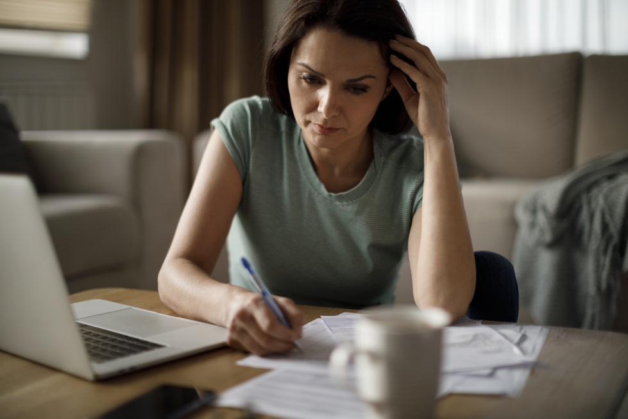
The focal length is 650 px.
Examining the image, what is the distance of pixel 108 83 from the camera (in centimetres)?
399

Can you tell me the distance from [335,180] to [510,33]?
2.79 metres

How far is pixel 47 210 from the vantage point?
2.17m

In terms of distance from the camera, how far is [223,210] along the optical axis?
1.18 metres

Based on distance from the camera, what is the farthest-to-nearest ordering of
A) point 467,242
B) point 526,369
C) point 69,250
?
point 69,250
point 467,242
point 526,369

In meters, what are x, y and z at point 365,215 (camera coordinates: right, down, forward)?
(0.10, 0.01, 1.25)

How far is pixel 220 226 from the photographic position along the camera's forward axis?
1.16 m

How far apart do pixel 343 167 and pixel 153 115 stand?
9.50ft

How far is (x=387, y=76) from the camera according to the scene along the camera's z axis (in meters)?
1.19

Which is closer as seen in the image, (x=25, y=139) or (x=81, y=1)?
(x=25, y=139)

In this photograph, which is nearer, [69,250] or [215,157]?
[215,157]

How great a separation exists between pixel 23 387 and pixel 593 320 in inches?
75.7

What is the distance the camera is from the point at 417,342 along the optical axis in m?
0.53

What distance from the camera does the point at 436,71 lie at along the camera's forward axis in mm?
1173

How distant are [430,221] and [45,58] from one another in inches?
124

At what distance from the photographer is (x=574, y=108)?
3.02 metres

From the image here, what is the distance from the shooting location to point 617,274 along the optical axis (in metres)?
2.16

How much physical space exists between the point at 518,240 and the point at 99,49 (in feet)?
9.12

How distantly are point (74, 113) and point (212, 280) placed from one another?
10.4ft

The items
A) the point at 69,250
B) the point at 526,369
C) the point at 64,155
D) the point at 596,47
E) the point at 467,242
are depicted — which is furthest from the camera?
the point at 596,47

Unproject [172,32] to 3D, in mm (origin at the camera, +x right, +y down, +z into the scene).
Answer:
(-841, -1055, 3883)

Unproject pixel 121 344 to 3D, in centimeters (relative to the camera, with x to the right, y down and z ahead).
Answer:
(-23, 16, 78)

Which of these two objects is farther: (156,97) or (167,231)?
(156,97)
